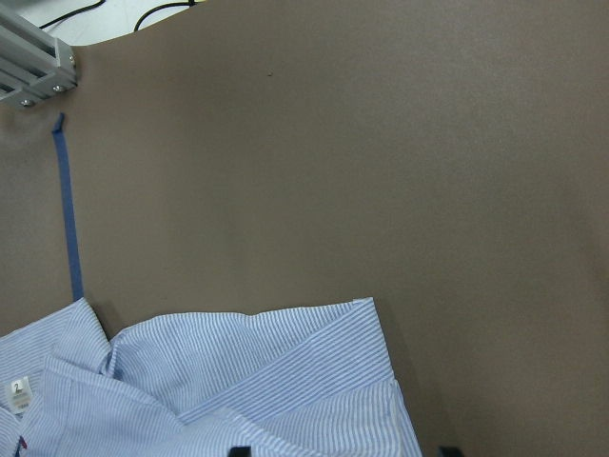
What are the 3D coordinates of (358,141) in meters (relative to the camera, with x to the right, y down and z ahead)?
(0.034, -0.056, 0.287)

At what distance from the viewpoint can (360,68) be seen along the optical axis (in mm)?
295

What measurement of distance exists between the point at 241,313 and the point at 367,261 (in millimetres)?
92

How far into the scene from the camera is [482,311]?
0.822 ft

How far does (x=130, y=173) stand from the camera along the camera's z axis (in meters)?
0.336

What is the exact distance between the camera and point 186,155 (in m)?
0.324

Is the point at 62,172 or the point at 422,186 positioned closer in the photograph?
the point at 422,186

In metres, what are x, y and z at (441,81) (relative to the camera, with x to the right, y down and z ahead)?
(0.085, -0.092, 0.277)

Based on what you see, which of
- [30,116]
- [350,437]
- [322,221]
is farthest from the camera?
[30,116]

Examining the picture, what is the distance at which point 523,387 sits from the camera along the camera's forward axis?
0.786 feet

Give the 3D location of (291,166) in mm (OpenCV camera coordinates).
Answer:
(-10, -41, 299)

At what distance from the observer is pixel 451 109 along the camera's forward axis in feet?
0.895

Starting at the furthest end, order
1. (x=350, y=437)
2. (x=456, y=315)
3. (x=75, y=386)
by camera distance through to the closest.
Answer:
(x=75, y=386), (x=456, y=315), (x=350, y=437)

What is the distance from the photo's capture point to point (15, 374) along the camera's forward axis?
342mm

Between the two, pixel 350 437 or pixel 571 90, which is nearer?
pixel 350 437

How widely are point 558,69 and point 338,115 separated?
0.133 meters

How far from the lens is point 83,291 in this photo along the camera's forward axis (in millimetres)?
334

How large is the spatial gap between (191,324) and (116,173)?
0.133 m

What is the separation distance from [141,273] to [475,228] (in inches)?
9.09

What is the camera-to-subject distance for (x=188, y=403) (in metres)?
0.293

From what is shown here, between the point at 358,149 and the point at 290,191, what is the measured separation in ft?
0.172

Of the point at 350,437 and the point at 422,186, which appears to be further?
the point at 422,186

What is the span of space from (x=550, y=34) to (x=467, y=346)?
0.191 m
